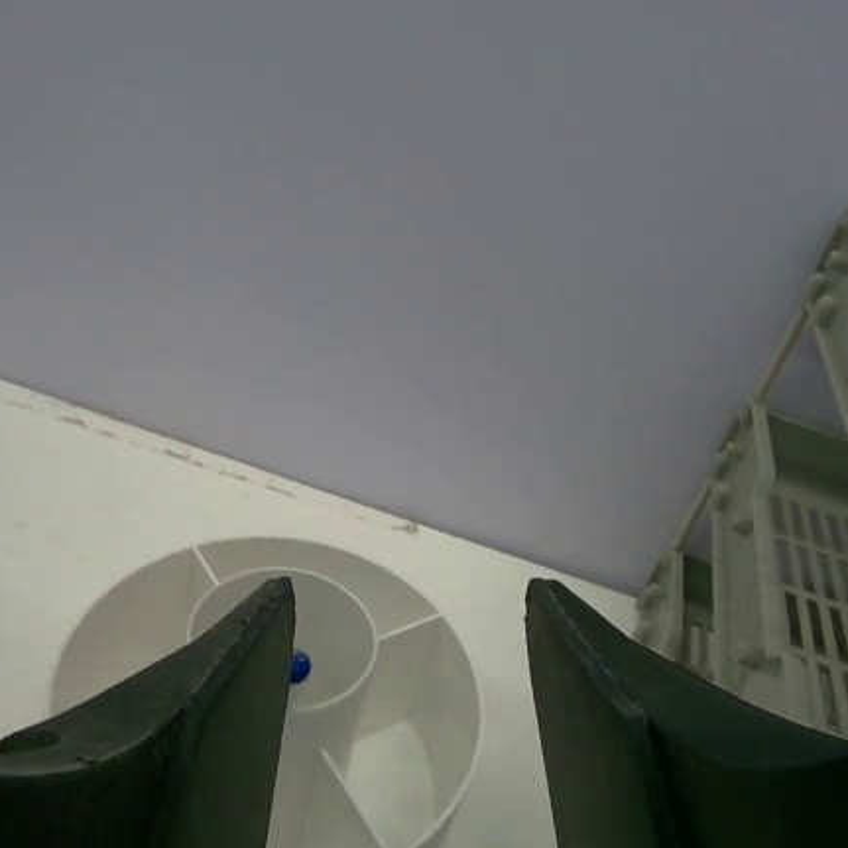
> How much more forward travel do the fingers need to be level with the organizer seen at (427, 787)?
3.9 cm.
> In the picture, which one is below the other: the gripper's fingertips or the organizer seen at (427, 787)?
The organizer seen at (427, 787).
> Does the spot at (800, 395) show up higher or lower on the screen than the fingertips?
Higher.
